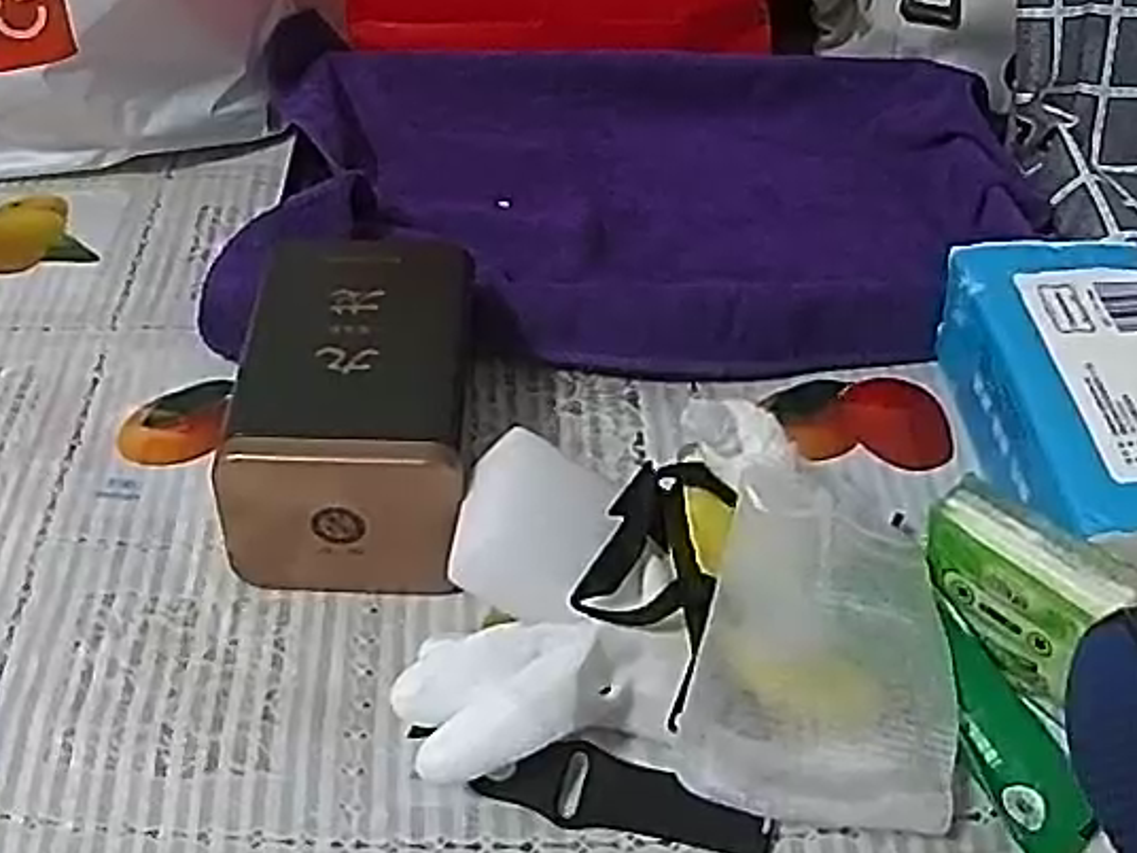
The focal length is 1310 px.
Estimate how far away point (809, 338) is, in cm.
52.3
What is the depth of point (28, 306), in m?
0.564
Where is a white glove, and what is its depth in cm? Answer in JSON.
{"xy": [529, 682], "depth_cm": 35.6}
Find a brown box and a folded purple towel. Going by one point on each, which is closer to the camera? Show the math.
Brown box: pixel (348, 448), depth ~ 40.6 cm
Folded purple towel: pixel (635, 215), depth ~ 61.7 cm
Depths: 40.6 < 61.7
Closer: brown box
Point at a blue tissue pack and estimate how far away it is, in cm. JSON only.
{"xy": [1112, 427], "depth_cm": 41.7}
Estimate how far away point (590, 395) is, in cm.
52.0
